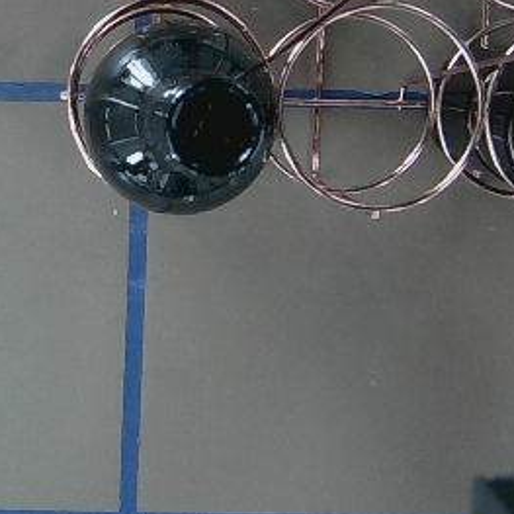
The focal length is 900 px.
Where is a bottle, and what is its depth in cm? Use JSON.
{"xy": [180, 110], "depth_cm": 23.0}
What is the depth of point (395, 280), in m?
0.496
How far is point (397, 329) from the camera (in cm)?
49.9
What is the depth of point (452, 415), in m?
0.504
